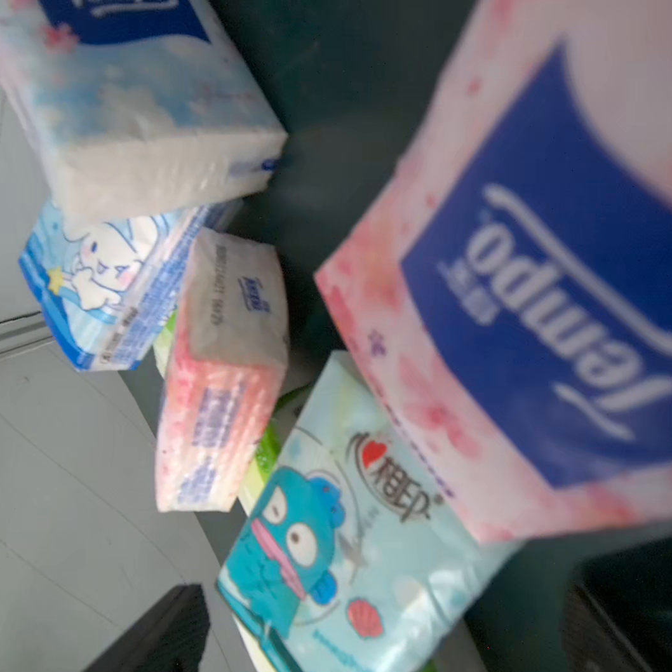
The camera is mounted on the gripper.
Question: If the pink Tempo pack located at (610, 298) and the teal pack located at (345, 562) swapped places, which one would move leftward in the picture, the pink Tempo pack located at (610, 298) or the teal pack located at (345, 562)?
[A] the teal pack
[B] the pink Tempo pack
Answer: [B]

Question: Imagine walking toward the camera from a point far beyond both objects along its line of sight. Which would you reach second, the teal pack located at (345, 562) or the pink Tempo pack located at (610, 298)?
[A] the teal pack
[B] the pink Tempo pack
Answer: [B]

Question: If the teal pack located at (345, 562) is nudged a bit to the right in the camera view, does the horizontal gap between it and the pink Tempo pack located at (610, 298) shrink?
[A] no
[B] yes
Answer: [B]

